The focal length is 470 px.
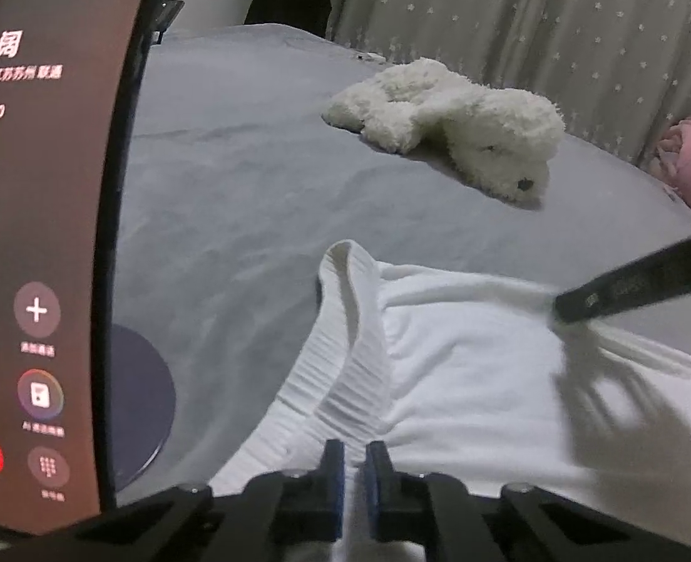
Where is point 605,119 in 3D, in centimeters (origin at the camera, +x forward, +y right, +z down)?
(185.1, 119.0, -78.5)

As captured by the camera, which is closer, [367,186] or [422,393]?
[422,393]

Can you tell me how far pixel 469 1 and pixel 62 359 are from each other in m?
2.293

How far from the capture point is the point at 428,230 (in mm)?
320

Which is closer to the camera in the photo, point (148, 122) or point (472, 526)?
point (472, 526)

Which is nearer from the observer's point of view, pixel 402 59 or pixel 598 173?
pixel 598 173

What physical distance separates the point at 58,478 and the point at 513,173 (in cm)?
44.7

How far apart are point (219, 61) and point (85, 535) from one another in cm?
82.9

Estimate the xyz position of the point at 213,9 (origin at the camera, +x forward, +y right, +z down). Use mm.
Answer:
(1733, -561, -1192)

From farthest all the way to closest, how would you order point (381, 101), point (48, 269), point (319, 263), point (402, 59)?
point (402, 59), point (381, 101), point (319, 263), point (48, 269)

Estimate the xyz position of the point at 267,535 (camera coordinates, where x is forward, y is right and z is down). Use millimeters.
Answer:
(70, -13, 42)

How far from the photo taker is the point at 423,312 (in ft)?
0.741

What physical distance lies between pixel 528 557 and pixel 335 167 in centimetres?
34.5

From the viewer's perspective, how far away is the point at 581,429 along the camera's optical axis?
0.607 ft

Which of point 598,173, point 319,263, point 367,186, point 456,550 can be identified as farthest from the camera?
point 598,173

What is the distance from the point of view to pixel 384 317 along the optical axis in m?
0.214

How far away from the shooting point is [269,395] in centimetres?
16.5

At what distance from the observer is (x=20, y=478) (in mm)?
91

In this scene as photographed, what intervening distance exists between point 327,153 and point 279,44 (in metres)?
0.938

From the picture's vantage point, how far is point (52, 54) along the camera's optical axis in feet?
0.250

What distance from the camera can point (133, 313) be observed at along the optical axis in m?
0.181

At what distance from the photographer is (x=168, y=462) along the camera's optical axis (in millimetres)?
132

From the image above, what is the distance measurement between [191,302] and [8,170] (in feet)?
0.399
